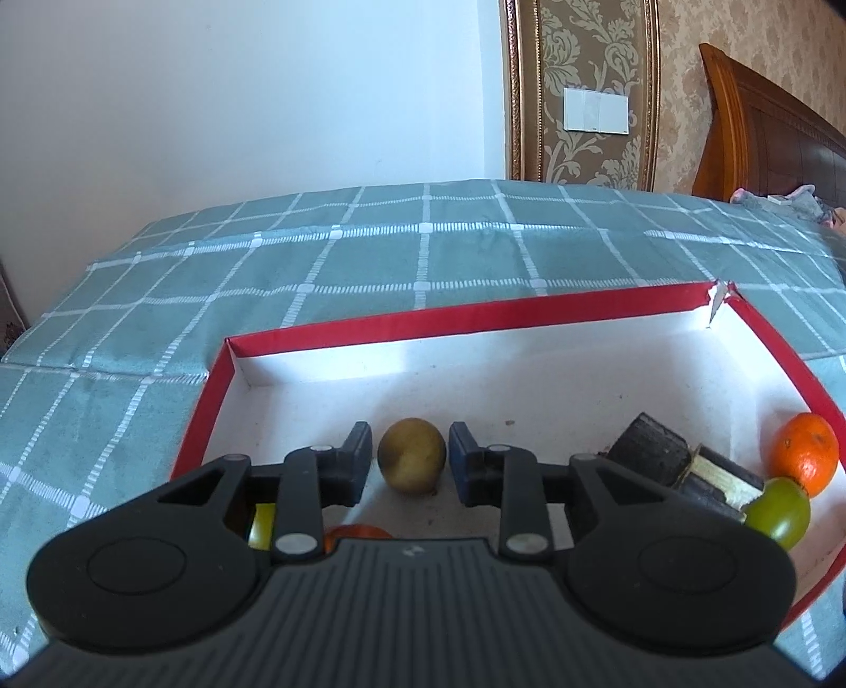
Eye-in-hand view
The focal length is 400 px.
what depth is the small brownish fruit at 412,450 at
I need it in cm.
14.2

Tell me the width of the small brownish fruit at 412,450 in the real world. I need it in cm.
2.6

